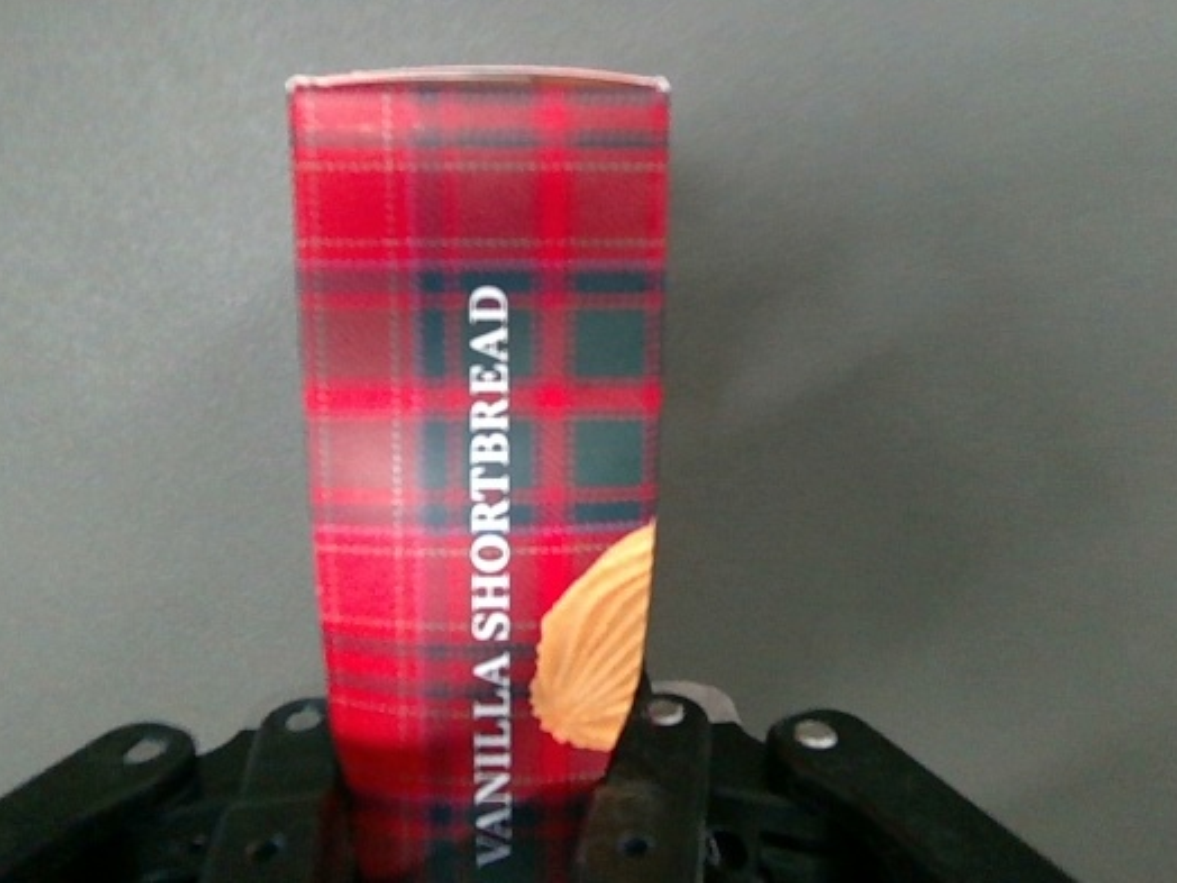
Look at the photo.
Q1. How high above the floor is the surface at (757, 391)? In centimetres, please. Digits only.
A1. 0.0

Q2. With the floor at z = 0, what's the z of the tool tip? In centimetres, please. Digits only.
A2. 4.4

